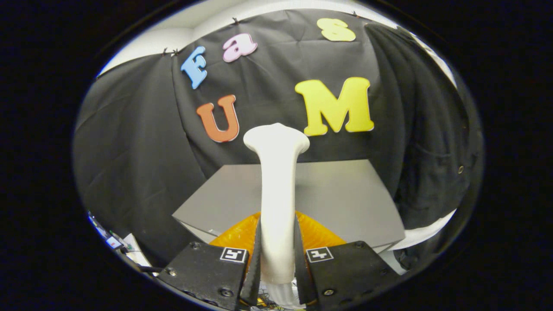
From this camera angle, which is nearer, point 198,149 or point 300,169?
point 300,169

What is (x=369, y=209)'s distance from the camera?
22.5cm

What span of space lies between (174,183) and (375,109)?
1263mm

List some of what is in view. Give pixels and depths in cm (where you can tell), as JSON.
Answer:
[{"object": "grey table", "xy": [345, 194], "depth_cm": 28.5}, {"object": "black cloth wall", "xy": [138, 164]}]

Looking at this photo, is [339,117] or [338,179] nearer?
[338,179]

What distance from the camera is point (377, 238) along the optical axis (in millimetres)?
155

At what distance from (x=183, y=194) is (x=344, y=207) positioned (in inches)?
37.02

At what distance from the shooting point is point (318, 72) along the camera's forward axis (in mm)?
528

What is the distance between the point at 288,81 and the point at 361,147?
0.545 metres

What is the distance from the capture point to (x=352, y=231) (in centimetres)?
19.0

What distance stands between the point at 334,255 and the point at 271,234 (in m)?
0.062

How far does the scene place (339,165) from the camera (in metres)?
0.400

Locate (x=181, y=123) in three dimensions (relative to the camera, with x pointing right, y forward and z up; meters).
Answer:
(-0.684, 0.755, 0.274)

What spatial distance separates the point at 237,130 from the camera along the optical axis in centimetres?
77.2

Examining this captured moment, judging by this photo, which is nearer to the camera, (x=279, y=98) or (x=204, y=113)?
(x=279, y=98)

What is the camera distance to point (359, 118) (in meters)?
0.589

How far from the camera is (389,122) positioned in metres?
0.549

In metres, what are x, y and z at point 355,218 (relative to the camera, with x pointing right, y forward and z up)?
(0.146, 0.215, -0.135)
